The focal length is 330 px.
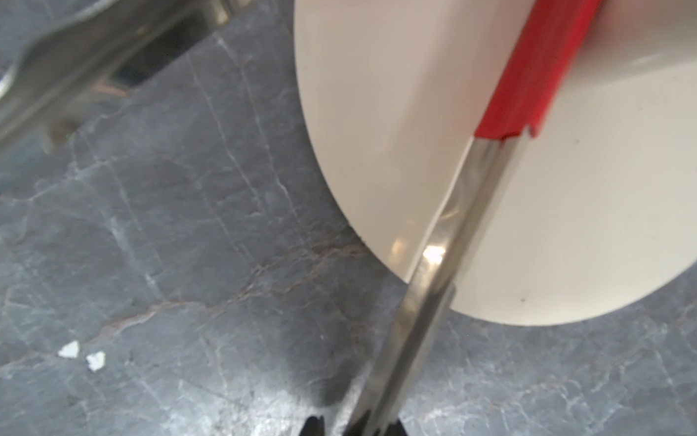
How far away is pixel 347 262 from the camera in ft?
0.310

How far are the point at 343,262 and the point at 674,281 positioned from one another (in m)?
0.106

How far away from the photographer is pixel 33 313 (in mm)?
92

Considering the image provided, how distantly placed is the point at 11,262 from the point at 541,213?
14.3cm

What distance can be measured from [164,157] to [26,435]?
0.089 meters

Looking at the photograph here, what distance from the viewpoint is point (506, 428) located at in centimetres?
10.6

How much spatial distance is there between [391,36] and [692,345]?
0.441 ft

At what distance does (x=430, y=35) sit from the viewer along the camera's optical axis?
0.084m

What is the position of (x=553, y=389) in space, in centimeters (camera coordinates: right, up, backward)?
(6.9, -5.3, -10.5)

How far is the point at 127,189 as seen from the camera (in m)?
0.088

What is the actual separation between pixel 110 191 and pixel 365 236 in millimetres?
67

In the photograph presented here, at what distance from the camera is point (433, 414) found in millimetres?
103

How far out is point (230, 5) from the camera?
0.084m

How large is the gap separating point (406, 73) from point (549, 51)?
0.032 meters

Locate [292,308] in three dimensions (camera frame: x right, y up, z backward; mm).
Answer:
(-16, -25, -96)

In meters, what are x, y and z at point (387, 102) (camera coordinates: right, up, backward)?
(0.010, 0.027, -0.086)

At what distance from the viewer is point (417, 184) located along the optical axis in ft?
0.294

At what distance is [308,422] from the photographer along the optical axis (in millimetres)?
86
